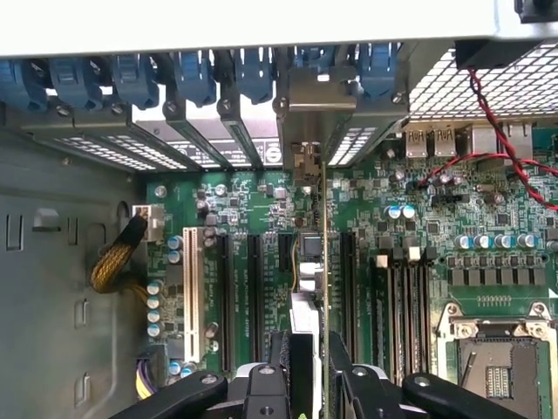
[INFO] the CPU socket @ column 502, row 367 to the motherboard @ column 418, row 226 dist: 10.5 cm.
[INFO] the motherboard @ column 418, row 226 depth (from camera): 22.9 cm.
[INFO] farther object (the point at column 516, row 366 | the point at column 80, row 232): The point at column 516, row 366.
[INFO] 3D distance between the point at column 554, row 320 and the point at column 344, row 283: 13.6 cm.
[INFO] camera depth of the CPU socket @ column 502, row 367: 22.1 cm.
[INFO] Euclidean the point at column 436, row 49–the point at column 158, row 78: 9.8 cm.
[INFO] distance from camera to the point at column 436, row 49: 11.7 cm.
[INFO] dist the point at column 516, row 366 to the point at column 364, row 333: 9.9 cm.
